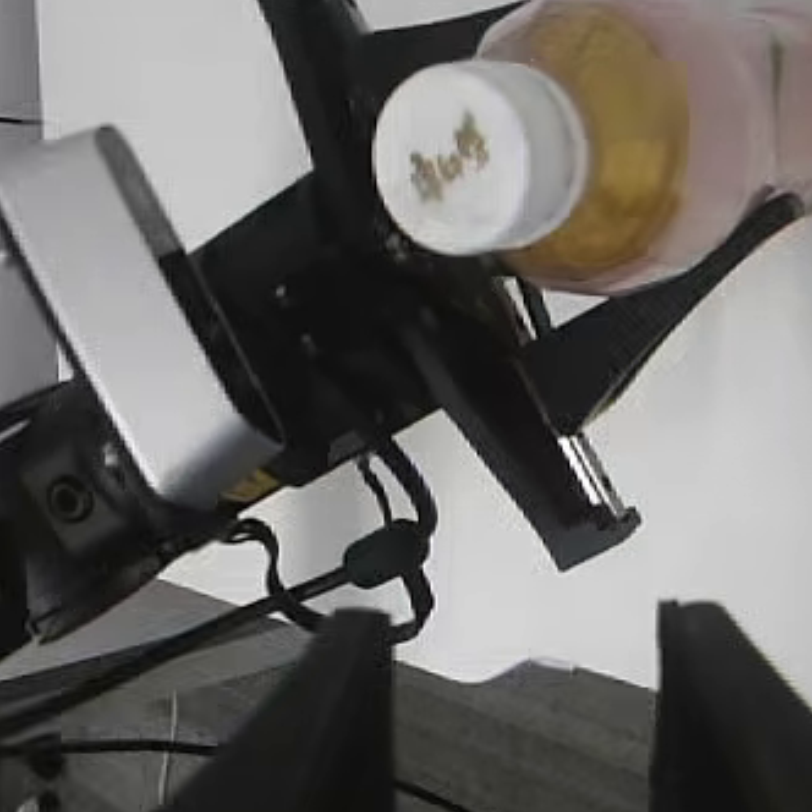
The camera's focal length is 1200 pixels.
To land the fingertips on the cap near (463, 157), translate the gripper 8 millimetres to the left, 35 millimetres up and 99 millimetres forward.
